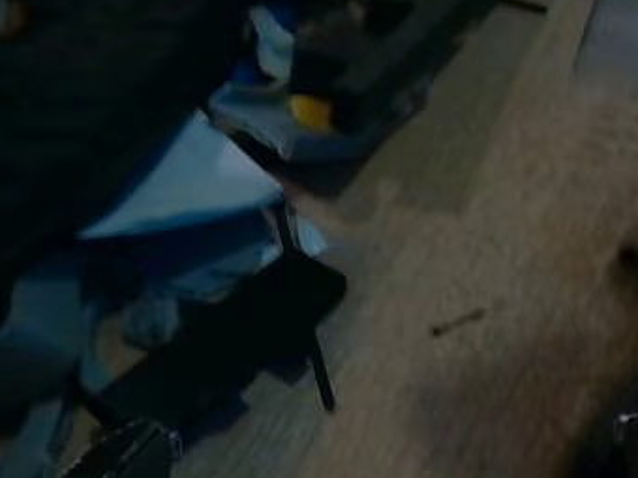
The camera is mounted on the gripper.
Can you tell how far the point at (541, 276) is from the camera? 25.9 cm.
Which of these two is further from the camera: the point at (209, 66), the point at (109, 315)? The point at (209, 66).
Please tell me the depth of the point at (438, 10) as seen from the camera. 31.5 cm.
For this image, determine the depth of the point at (194, 347). 23.6 cm.
I want to know how far the point at (560, 102) is from the camera. 32.0 cm.
The point at (610, 177): less than 59 cm from camera? Reply YES or NO. YES.
